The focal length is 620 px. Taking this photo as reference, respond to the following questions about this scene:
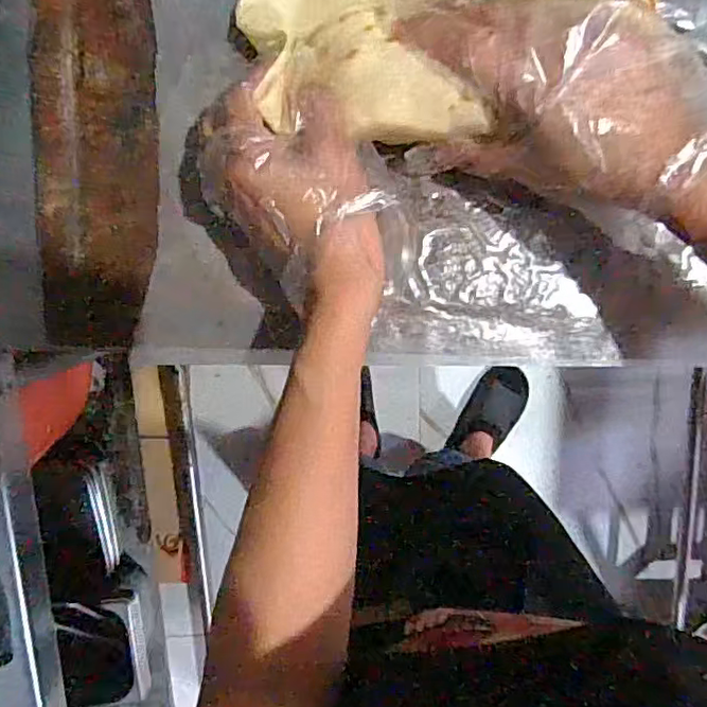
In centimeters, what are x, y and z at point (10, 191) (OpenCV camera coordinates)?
(-25.7, -12.1, 45.8)

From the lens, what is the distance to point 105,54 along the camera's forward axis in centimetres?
35.9

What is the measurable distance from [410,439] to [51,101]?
1.00 metres

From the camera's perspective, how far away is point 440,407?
1.26 metres

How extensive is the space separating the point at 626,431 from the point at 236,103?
1.21 metres

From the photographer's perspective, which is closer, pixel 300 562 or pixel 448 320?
pixel 300 562

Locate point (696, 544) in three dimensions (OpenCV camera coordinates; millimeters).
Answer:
(638, 357, 1160)

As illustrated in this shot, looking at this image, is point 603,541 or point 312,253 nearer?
point 312,253

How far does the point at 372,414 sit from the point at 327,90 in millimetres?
963

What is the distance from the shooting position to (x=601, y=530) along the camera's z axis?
4.347 ft

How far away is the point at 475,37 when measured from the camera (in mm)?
300

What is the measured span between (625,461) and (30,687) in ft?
3.89

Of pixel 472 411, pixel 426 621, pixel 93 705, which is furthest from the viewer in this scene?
pixel 472 411

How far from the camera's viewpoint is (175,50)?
0.36 m

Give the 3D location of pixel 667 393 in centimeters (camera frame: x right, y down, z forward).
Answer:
(63.7, 8.4, 127.6)

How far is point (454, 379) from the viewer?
1.26 metres

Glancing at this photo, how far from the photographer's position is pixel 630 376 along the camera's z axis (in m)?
1.28

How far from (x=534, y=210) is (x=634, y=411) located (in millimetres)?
1042

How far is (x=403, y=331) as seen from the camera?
1.272 ft

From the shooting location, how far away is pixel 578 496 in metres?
1.31

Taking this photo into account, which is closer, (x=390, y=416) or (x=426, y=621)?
(x=426, y=621)

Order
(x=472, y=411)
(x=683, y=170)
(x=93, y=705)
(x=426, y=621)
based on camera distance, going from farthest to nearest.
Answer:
(x=472, y=411)
(x=93, y=705)
(x=426, y=621)
(x=683, y=170)

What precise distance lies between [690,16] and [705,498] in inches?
39.43
